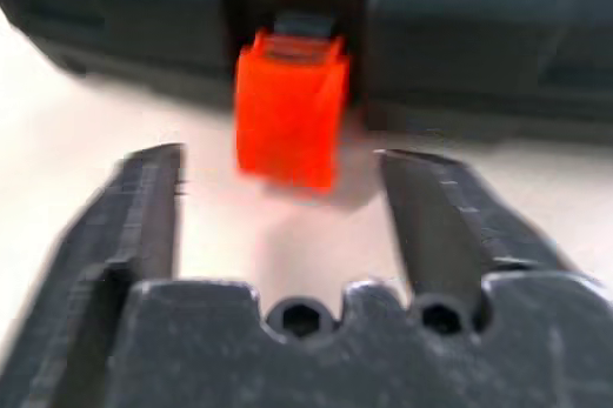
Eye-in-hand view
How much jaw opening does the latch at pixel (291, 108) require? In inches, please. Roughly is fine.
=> Approximately 1 inch.
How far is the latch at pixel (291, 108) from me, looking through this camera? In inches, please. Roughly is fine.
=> The latch at pixel (291, 108) sits about 4 inches away.
